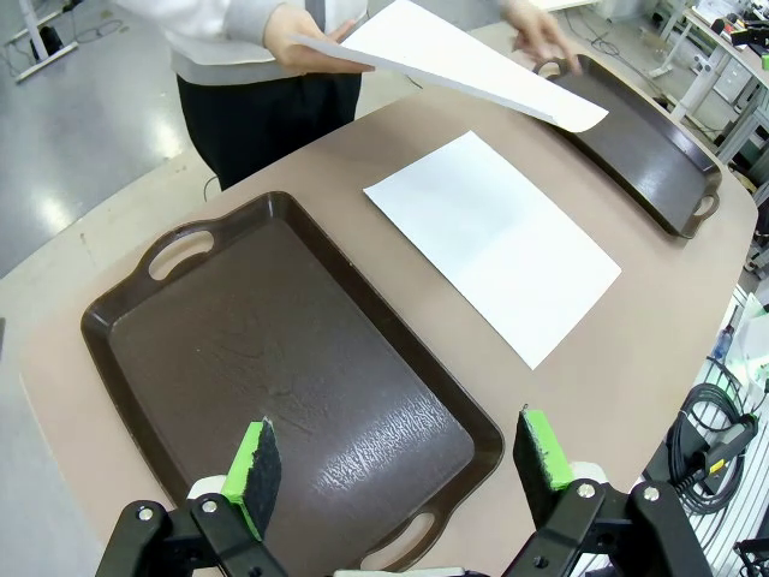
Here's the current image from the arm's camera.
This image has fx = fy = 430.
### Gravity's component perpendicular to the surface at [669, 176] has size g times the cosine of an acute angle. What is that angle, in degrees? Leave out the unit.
1

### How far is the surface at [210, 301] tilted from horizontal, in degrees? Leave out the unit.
0

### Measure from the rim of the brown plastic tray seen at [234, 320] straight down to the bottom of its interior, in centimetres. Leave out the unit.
2.1

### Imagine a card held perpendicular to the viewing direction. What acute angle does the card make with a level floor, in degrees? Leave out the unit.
27

